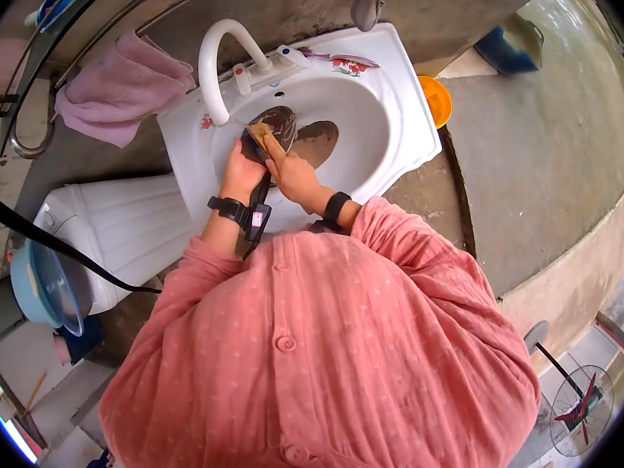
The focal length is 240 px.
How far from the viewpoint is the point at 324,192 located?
1.293 ft

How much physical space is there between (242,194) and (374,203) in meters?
0.227

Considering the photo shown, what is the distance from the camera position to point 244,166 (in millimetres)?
426

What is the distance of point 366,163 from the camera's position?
55.4 cm

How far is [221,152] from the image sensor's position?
1.617ft

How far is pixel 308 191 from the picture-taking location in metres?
0.389

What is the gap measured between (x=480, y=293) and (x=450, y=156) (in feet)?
3.644

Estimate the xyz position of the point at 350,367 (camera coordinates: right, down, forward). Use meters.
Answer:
(0.028, 0.096, 0.151)

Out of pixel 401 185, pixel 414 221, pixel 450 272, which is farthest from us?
pixel 401 185

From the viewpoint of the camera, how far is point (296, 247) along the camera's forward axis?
0.283m

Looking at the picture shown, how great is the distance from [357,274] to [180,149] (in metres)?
0.509

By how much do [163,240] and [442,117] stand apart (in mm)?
1365

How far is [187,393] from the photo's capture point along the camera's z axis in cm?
13.7

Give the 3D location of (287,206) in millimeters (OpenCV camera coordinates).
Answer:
(-58, -65, 571)

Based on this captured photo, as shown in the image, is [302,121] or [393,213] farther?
[302,121]

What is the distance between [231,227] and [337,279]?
0.235m

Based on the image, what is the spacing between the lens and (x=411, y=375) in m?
0.140

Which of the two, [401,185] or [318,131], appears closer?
[318,131]

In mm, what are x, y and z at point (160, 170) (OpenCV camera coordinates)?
(-637, -257, 835)

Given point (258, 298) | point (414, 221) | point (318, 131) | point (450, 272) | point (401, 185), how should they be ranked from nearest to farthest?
1. point (258, 298)
2. point (450, 272)
3. point (414, 221)
4. point (318, 131)
5. point (401, 185)

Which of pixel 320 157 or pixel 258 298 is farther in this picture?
pixel 320 157

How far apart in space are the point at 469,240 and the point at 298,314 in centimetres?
136.2

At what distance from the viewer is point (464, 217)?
1164 mm
